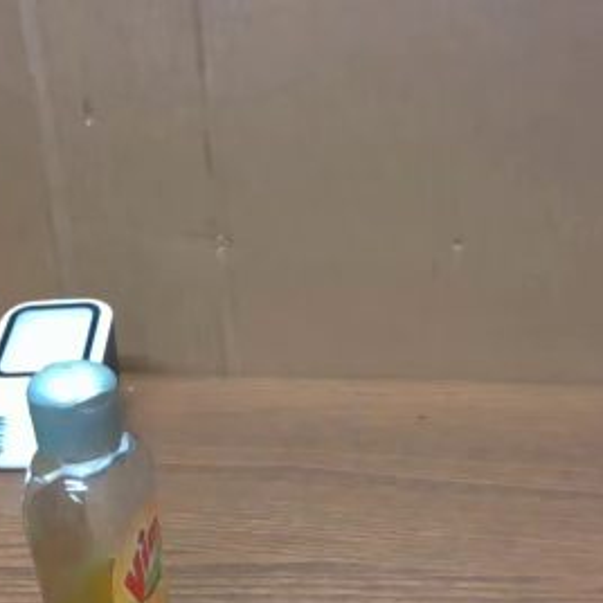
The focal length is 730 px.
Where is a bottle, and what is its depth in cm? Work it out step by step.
Pixel: (88, 493)
Edge pixels: (37, 575), (163, 554)
Size in pixels = √((163 − 37)² + (575 − 554)²) = 128 px
Physical size ≈ 4.6 cm
Depth = focal length × physical size / size in pixels = 730 × 4.6 / 128 = 26.2 cm
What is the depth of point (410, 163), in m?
0.548
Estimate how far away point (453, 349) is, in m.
0.601
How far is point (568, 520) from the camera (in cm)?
42.6
